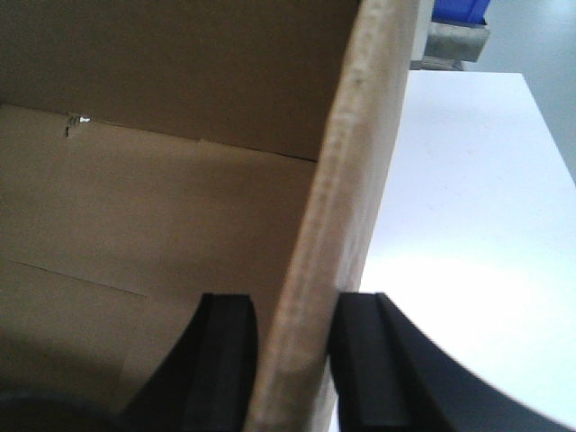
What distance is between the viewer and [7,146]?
0.37m

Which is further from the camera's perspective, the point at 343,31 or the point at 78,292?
the point at 78,292

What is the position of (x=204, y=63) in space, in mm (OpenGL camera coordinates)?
(-47, 78, -255)

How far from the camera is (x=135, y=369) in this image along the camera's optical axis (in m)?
0.30

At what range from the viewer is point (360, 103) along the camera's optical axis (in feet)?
0.30

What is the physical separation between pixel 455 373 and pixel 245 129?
0.27 meters

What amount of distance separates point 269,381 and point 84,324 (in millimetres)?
276

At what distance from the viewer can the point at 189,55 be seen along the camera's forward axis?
0.817 ft

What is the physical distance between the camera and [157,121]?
0.35 meters

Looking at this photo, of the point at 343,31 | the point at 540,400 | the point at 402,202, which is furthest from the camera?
the point at 402,202

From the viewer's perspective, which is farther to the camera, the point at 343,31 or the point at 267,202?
the point at 267,202

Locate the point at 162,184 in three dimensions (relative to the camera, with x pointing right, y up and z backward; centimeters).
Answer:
(-9.8, 1.2, -34.8)

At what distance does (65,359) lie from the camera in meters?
0.30

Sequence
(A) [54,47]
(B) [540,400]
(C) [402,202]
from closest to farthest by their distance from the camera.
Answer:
(A) [54,47] < (B) [540,400] < (C) [402,202]

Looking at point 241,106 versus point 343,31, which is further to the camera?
point 241,106

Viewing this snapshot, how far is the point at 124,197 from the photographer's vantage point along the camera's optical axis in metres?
0.35

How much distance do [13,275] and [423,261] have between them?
41.1 centimetres

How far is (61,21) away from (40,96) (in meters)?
0.13

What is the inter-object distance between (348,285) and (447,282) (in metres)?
0.42

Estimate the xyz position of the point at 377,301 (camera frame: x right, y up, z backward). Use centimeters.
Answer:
(2.0, -2.2, -9.7)

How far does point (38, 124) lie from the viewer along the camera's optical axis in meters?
0.38

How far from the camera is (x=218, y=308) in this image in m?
0.10

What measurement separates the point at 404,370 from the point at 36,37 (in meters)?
0.29
